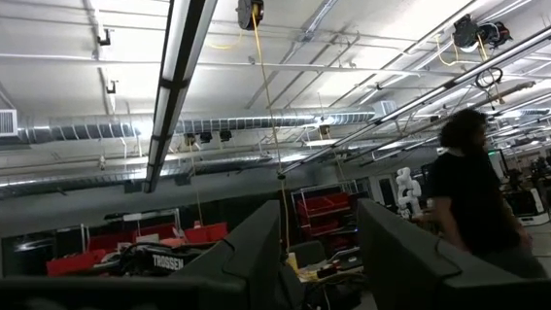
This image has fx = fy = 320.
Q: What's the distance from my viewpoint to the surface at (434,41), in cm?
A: 385.6 cm
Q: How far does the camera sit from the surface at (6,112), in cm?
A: 324.4 cm
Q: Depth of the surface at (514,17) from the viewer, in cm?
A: 360.3 cm
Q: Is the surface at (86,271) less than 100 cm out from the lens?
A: no
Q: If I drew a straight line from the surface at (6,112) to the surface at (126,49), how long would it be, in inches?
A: 59.2 in
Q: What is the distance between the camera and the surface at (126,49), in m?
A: 2.899 m
